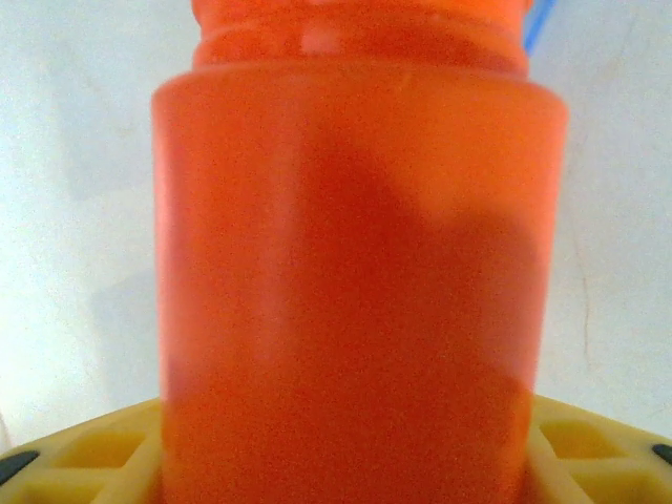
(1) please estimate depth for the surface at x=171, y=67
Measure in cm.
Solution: 15.7 centimetres
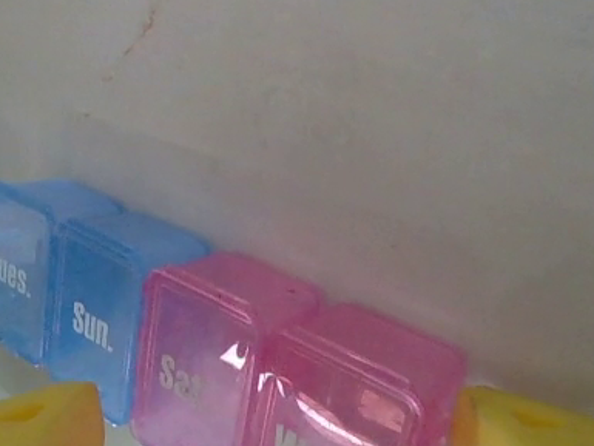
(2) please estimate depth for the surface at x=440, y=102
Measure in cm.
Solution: 10.0 centimetres
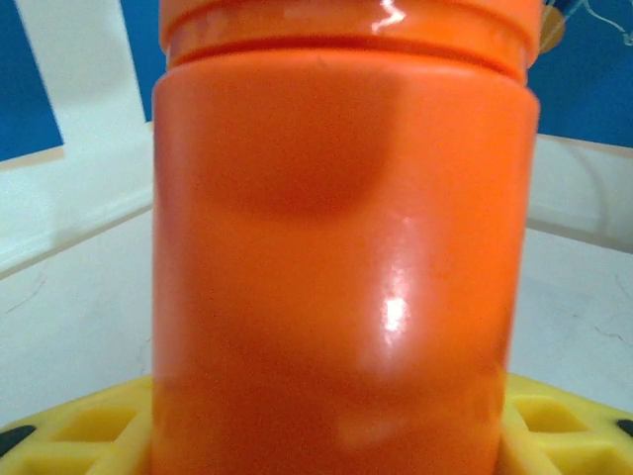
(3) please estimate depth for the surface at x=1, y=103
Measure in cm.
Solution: 43.5 centimetres
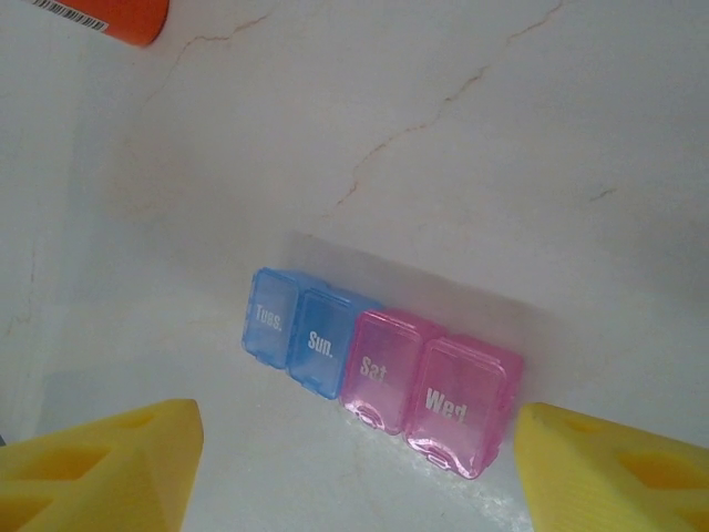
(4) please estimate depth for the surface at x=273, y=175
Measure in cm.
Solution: 21.7 centimetres
